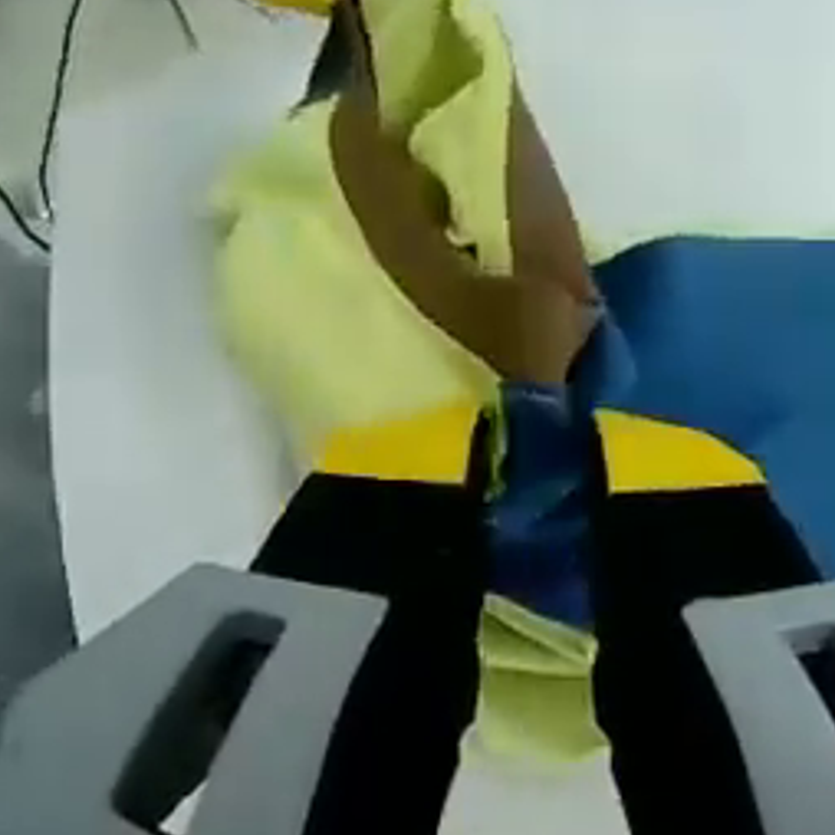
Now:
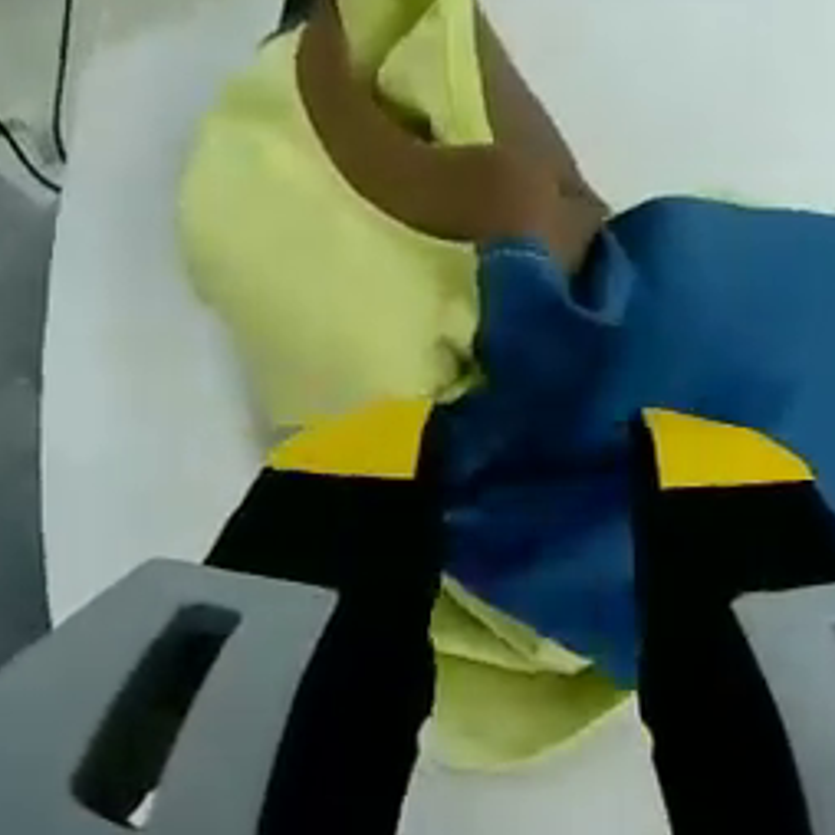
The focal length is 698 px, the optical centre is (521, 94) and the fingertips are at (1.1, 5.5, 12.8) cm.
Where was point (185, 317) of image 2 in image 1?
[204, 356]
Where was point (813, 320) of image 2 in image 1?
[792, 335]
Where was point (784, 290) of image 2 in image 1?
[763, 311]
